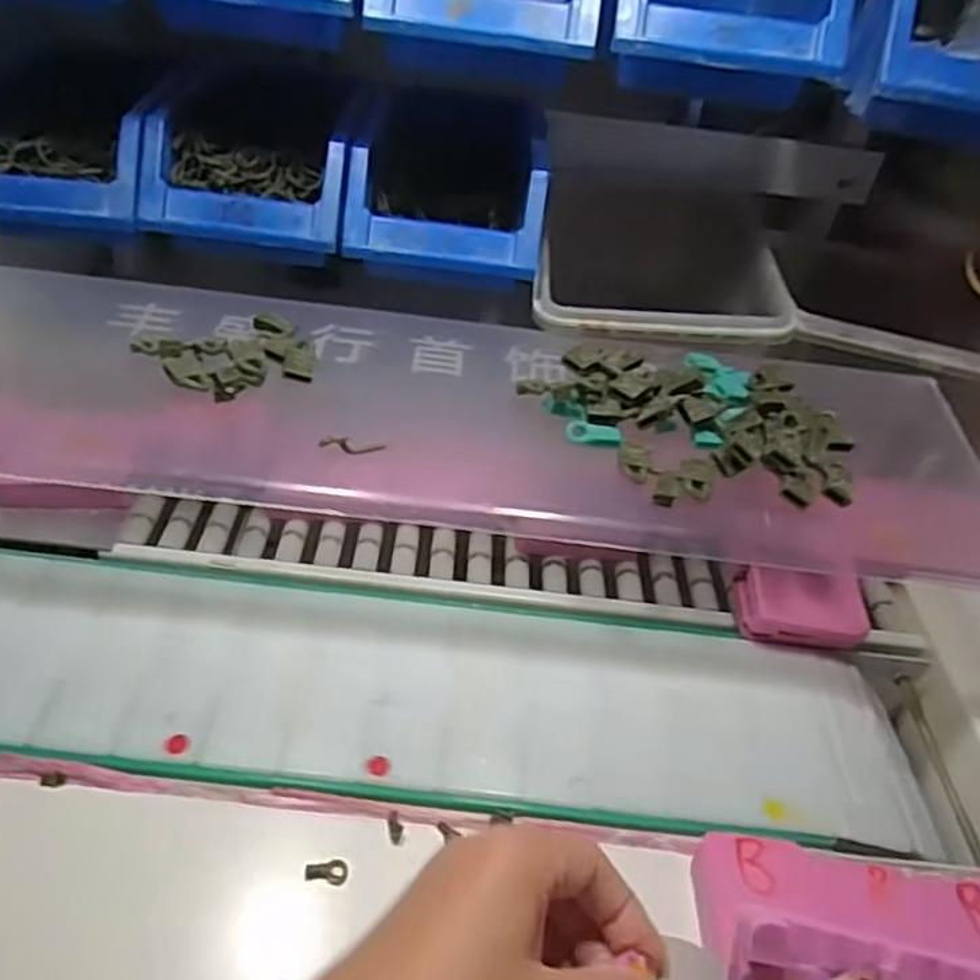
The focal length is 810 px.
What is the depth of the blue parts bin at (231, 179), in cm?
54.3
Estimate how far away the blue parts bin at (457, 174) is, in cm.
53.7
